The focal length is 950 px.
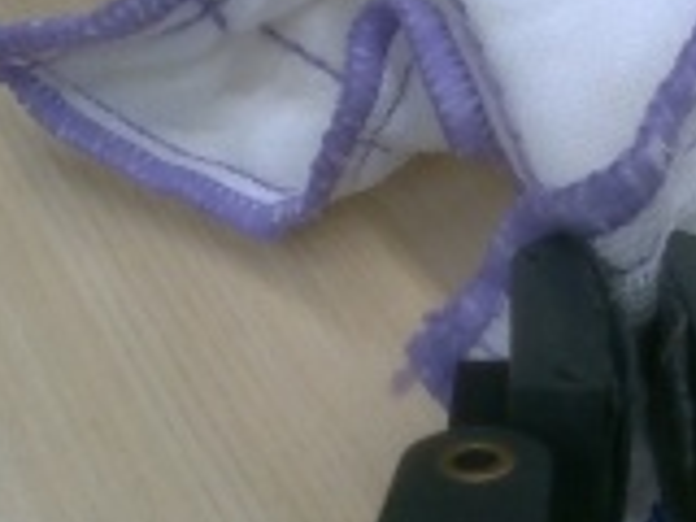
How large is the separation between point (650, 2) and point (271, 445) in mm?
88

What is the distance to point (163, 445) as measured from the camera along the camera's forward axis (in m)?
0.16

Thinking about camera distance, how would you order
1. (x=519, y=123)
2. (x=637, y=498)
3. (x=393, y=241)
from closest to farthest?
(x=637, y=498)
(x=519, y=123)
(x=393, y=241)

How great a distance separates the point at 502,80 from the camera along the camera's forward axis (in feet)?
0.39

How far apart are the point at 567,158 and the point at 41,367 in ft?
0.33

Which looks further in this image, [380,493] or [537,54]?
[380,493]

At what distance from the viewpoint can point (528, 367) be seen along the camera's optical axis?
0.08 metres

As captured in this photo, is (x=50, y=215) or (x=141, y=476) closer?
(x=141, y=476)

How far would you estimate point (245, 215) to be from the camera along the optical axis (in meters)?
0.17

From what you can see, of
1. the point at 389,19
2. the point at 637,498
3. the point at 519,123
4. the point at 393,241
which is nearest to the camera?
the point at 637,498

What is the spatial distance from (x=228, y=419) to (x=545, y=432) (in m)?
0.09

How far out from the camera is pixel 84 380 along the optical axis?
0.17 metres

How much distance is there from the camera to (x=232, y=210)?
0.17 metres

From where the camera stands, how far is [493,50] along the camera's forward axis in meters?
0.12

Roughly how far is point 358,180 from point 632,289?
0.231 feet

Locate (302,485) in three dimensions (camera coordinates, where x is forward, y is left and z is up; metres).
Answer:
(0.149, 0.006, -0.034)

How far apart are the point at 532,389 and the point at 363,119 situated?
8.0 cm

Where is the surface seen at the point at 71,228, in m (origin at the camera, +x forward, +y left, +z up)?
(0.181, 0.048, 0.006)

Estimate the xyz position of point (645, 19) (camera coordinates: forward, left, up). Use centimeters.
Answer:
(10.9, -3.6, 2.9)

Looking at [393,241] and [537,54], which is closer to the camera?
[537,54]

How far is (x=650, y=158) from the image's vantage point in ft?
0.33

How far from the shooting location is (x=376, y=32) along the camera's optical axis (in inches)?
5.50
